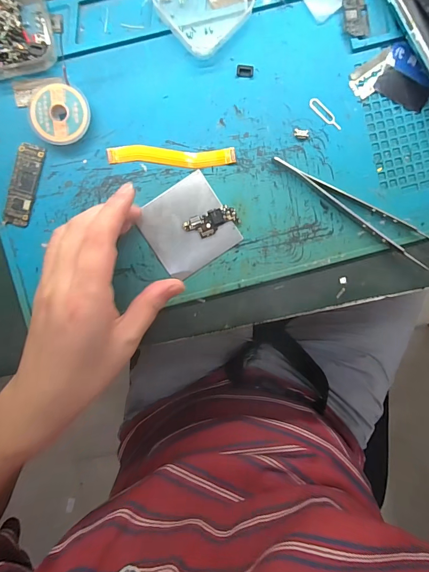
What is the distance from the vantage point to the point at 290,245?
273mm

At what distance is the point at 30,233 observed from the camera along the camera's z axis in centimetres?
26.7

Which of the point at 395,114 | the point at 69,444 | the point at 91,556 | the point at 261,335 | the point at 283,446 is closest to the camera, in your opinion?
the point at 91,556

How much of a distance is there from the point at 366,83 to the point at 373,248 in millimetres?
133

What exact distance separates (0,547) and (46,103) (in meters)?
0.35

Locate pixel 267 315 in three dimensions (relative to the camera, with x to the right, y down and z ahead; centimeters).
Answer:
(4.5, 2.5, 28.0)

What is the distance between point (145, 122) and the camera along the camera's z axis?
0.26 meters

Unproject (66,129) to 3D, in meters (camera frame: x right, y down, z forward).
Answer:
(-0.112, -0.119, 0.250)

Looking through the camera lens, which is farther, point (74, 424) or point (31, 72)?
point (74, 424)

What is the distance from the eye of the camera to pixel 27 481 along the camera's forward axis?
3.060 ft

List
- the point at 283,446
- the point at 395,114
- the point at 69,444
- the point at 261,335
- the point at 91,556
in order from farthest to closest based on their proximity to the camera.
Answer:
the point at 69,444, the point at 261,335, the point at 283,446, the point at 395,114, the point at 91,556

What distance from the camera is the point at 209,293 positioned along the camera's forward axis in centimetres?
27.5

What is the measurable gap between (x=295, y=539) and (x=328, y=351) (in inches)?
12.18

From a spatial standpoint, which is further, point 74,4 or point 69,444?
point 69,444

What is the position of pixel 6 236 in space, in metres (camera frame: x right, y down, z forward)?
(-0.167, -0.040, 0.265)

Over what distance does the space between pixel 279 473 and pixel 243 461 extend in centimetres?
3.8

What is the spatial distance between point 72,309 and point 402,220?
0.860ft

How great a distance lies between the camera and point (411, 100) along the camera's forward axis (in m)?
0.27

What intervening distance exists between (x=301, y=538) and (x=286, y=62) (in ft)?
1.22

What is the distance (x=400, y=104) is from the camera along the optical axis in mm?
267

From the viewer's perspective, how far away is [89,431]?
3.410ft

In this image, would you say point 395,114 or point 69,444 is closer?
point 395,114

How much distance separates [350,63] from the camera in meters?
0.26
